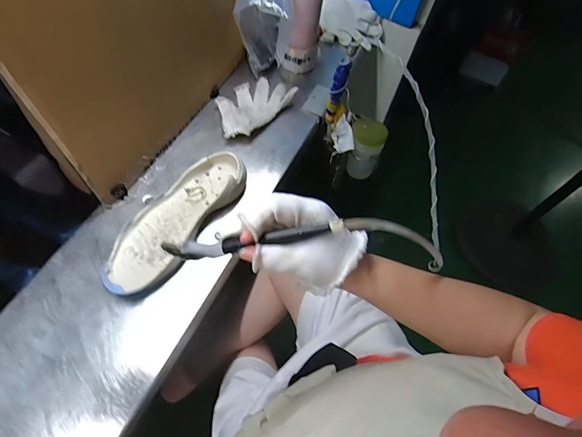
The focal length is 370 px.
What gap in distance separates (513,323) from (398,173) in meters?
1.024

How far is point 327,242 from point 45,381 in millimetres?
437

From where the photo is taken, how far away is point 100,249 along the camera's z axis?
23.30 inches

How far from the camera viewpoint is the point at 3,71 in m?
0.388

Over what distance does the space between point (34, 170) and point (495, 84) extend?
8.227 feet

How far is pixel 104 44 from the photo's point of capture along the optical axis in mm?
497

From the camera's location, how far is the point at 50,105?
1.470ft

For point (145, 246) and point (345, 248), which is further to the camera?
point (145, 246)

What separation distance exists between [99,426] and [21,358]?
0.462 feet

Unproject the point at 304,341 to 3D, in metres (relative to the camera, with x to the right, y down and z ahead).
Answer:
(0.025, 0.210, 0.632)

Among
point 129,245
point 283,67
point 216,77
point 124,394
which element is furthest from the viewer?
point 283,67

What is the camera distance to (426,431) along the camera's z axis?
8.64 inches

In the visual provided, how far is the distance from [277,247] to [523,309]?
26.1cm

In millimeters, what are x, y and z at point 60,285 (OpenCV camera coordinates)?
(-338, 98, 560)

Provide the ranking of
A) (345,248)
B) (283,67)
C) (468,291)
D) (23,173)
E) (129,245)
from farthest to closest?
(283,67) → (23,173) → (129,245) → (468,291) → (345,248)

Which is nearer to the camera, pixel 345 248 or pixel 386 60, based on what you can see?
pixel 345 248

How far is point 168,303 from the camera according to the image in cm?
70.6

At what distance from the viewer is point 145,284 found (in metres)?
0.559

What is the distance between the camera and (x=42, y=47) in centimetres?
41.4

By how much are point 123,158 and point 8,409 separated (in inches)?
14.64

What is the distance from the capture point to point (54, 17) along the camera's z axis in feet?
1.357

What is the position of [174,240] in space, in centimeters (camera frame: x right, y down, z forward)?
(-18.2, 3.5, 58.9)

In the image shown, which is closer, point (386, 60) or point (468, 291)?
point (468, 291)
